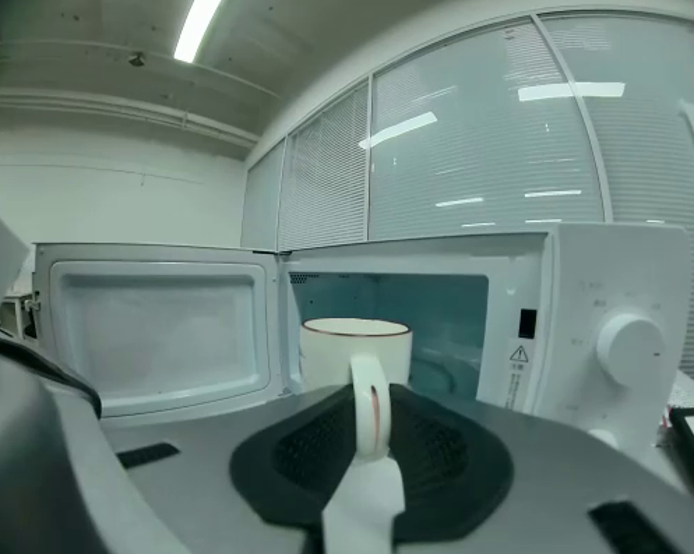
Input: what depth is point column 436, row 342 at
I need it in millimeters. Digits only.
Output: 412
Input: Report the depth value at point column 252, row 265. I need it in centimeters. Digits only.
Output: 29.7
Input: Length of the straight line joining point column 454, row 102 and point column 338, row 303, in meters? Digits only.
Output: 1.090
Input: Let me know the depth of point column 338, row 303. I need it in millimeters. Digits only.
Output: 437
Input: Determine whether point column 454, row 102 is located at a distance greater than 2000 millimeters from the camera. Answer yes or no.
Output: no
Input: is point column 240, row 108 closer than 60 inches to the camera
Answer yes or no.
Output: no
